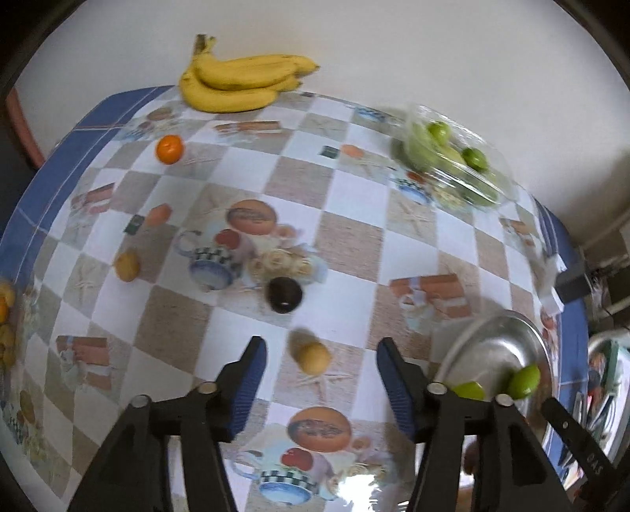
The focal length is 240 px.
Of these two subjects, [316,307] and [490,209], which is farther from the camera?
[490,209]

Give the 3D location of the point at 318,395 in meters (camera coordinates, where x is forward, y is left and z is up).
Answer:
(0.178, 0.000, -0.094)

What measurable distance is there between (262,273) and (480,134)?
438 mm

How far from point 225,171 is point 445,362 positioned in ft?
0.947

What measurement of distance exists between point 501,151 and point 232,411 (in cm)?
53.1

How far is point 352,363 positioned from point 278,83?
0.386 meters

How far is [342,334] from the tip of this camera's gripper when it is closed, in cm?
7.2

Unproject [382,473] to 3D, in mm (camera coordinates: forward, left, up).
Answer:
(156, -56, -173)

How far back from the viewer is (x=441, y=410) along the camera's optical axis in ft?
0.201

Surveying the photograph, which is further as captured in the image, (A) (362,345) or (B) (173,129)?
(B) (173,129)

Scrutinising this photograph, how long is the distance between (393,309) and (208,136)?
1.012ft

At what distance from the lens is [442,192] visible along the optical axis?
282 mm

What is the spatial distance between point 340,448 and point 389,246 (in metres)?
0.194

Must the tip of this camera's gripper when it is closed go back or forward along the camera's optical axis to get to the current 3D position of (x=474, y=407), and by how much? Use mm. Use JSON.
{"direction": "back", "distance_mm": 67}

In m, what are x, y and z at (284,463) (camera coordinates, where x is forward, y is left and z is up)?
(0.150, 0.028, -0.149)

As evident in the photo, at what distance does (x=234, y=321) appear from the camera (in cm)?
18.8

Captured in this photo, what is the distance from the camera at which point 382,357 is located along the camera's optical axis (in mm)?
104

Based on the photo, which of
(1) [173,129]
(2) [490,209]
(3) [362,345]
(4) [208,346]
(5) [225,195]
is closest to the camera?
(4) [208,346]

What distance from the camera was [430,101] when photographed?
0.293 m

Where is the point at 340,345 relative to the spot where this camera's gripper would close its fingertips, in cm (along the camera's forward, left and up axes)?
(6.4, -1.8, -2.2)

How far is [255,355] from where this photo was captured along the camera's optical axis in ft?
0.309

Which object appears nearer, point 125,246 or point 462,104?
point 125,246

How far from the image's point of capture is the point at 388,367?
96mm

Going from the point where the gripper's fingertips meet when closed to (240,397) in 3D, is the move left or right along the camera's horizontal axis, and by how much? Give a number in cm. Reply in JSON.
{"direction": "left", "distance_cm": 2.7}

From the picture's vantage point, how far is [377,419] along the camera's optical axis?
17.6cm

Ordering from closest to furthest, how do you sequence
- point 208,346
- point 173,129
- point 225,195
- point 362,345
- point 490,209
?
point 208,346 < point 362,345 < point 225,195 < point 173,129 < point 490,209

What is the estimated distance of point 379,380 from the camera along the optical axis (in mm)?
189
